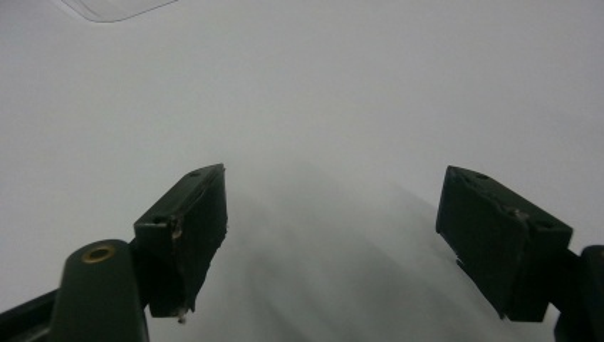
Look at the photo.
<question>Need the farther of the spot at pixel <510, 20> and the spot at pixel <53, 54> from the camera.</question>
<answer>That would be the spot at pixel <510, 20>.</answer>
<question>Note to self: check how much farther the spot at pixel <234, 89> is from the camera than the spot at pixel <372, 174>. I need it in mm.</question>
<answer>About 31 millimetres.</answer>
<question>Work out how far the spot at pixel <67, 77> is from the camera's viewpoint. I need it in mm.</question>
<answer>190 millimetres or so.</answer>
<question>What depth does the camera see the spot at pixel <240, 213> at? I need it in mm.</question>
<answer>Looks like 141 millimetres.</answer>
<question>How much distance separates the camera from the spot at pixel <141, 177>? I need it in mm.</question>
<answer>The depth is 147 millimetres.</answer>
